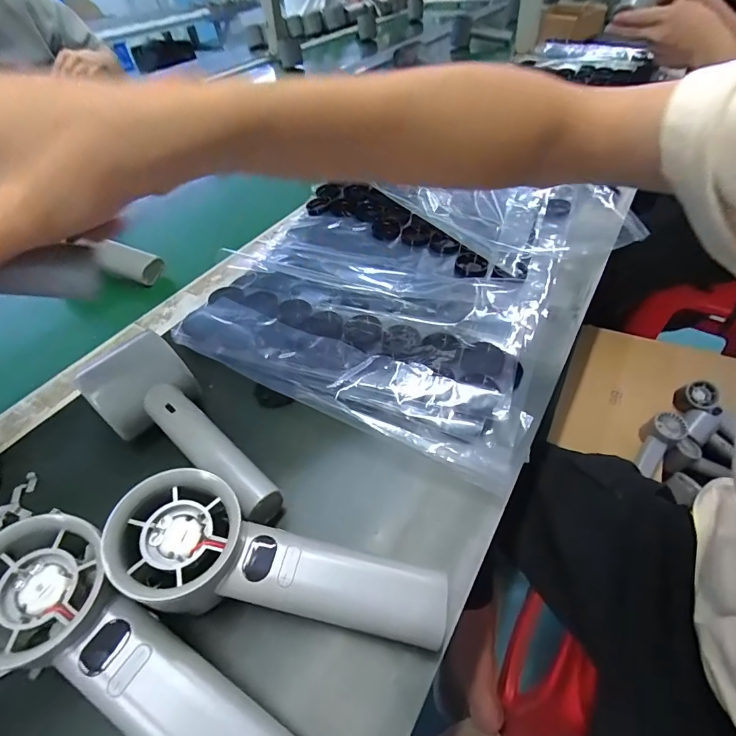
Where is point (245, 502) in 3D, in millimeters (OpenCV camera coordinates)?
(-66, 73, 219)

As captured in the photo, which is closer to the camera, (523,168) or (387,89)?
(387,89)

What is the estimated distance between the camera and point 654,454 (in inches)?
26.98

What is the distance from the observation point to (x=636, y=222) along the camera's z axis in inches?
16.94

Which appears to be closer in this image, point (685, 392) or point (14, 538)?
point (14, 538)

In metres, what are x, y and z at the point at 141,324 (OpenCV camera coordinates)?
(-0.205, -0.039, 0.365)

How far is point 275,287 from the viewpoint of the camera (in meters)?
0.355

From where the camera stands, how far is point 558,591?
44.3 centimetres

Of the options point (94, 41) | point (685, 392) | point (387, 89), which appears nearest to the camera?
point (387, 89)

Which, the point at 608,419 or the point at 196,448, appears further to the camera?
the point at 608,419

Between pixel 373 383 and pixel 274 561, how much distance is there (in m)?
0.131

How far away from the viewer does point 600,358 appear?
2.640ft

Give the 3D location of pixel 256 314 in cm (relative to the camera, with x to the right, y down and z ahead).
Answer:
(-9.2, -4.5, 33.4)

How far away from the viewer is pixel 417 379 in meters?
0.282

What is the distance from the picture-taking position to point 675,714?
364 mm

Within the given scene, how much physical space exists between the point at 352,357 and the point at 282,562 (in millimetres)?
150

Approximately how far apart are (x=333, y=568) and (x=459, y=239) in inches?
12.22

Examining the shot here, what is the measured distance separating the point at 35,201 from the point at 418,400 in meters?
0.221

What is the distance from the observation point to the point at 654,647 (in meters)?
0.397

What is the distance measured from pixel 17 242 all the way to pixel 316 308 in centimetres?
20.4

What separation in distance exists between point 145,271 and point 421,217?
282mm

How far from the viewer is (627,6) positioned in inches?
27.65

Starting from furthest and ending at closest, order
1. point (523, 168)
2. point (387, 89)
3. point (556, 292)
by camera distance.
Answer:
1. point (556, 292)
2. point (523, 168)
3. point (387, 89)
